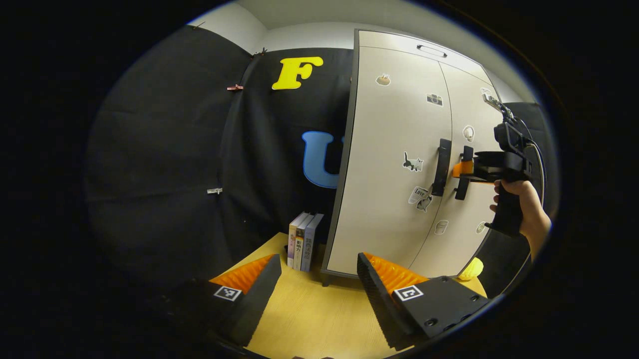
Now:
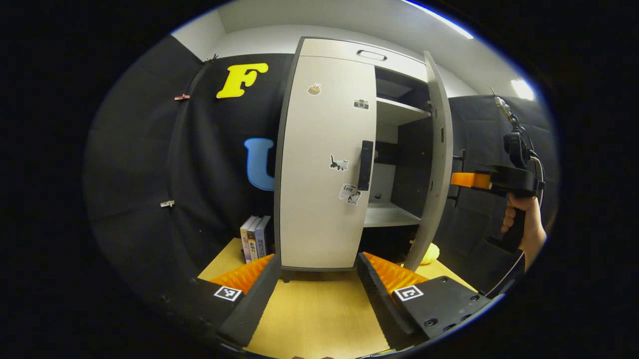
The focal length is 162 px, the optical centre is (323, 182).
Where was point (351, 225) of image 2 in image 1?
[415, 233]
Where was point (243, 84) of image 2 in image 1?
[299, 76]
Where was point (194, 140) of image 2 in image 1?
[248, 130]
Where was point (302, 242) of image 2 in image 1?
[357, 247]
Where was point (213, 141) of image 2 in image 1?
[269, 132]
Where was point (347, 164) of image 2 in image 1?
[421, 164]
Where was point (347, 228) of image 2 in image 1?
[411, 236]
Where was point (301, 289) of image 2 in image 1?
[338, 295]
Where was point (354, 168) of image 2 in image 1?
[428, 170]
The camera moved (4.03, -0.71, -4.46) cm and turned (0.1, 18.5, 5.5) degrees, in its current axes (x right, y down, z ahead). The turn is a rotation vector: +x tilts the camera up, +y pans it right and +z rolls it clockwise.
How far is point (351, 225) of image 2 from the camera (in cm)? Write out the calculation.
In image 1: (415, 233)
Lens distortion: too large to triangulate
Depth by eye ≈ 44.1 cm
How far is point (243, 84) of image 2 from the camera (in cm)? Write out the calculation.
In image 1: (299, 76)
Lens distortion: too large to triangulate
Depth by eye ≈ 69.6 cm
